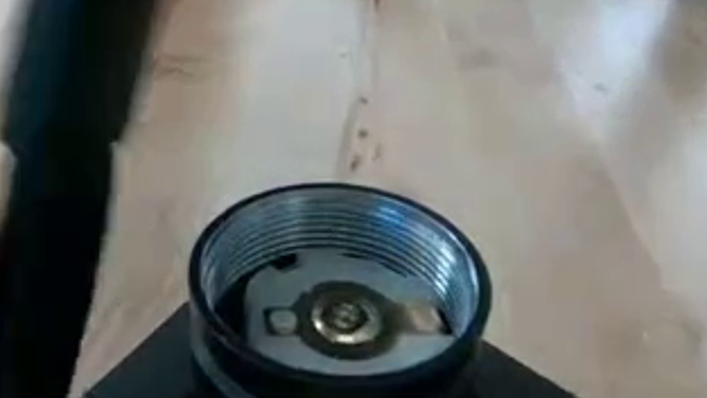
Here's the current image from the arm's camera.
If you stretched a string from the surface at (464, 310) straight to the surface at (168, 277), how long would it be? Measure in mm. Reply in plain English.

approx 151 mm

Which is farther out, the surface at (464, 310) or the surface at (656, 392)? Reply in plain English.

It's the surface at (656, 392).

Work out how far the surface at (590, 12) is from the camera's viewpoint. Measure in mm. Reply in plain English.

About 451 mm.

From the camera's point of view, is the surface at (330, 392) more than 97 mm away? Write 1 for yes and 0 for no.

0

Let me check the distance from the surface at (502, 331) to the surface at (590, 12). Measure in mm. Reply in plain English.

I'd say 289 mm.

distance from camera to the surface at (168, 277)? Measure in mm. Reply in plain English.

The camera is 213 mm from the surface at (168, 277).

